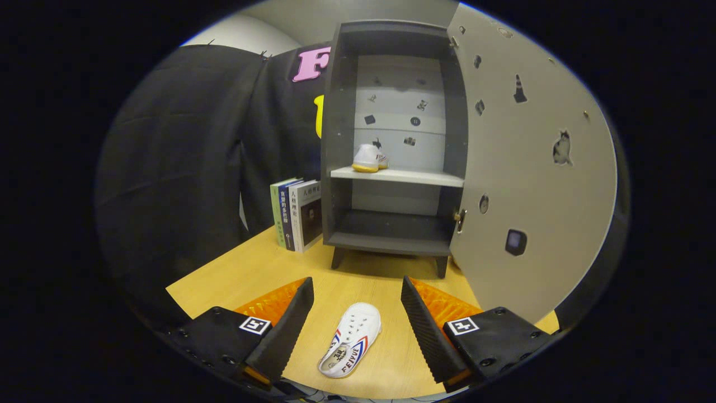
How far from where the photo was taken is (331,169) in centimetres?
43.4

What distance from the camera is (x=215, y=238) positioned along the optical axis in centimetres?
67.0

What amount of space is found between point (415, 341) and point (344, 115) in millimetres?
673

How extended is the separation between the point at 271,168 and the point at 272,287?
626 mm

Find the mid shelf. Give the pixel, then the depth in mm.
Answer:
(403,177), 406 mm

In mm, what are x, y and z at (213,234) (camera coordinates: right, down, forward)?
(-719, 141, 663)

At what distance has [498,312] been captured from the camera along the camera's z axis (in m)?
0.07

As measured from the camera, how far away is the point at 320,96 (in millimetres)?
667

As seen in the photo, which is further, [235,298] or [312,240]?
[312,240]

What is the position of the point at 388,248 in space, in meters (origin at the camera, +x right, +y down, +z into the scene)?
(0.062, 0.109, 0.432)

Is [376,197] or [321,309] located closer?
[321,309]

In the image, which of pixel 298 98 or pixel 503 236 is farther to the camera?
pixel 298 98

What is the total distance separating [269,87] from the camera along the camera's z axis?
2.126 ft

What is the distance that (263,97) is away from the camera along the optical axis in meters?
0.66

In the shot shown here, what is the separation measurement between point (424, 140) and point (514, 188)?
46.7cm

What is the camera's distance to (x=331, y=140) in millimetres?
407

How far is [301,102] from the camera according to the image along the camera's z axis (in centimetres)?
68.5

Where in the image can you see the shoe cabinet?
(391,224)

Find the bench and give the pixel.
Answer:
(246, 268)

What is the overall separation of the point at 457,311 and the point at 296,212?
51.8cm
